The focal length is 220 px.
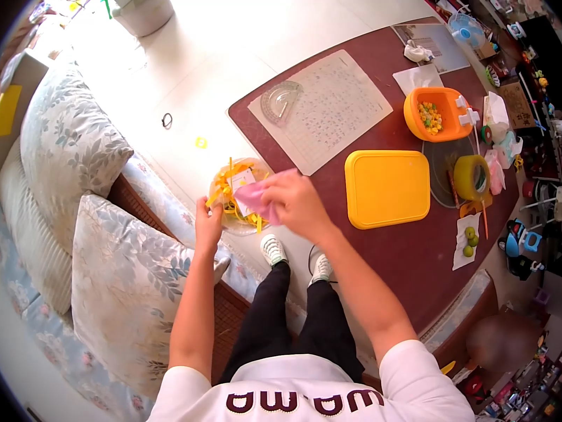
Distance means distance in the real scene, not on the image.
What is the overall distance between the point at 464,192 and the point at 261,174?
53.1 cm

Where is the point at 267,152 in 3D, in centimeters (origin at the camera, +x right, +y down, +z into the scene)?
(-2.5, -10.9, 39.6)

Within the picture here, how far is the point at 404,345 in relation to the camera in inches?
8.47

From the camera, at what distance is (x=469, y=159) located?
0.375 metres

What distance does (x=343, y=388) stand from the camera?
21.3cm

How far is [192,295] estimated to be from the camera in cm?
33.5

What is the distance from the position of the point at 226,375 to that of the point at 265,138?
20.39 inches

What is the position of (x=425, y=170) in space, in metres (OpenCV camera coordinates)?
(0.323, -0.092, 0.401)

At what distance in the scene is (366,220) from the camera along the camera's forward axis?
40.7 centimetres

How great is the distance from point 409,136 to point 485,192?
11.66 inches

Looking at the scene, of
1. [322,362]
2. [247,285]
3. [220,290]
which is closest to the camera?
[322,362]

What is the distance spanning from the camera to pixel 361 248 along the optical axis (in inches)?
42.15

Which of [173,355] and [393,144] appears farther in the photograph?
[393,144]

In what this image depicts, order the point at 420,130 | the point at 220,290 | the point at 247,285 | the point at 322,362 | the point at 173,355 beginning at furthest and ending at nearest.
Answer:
1. the point at 247,285
2. the point at 220,290
3. the point at 322,362
4. the point at 420,130
5. the point at 173,355

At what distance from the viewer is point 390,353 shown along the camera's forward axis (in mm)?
222

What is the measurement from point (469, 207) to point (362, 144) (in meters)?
0.400

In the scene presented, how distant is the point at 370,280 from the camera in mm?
303

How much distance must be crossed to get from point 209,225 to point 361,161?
1.046 feet

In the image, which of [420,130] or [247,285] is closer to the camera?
[420,130]

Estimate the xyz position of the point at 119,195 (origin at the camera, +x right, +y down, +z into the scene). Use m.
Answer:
(-0.575, -0.056, 0.609)

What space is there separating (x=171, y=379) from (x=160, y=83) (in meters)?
1.268

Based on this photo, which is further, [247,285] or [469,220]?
[247,285]

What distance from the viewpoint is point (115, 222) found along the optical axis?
0.481 metres
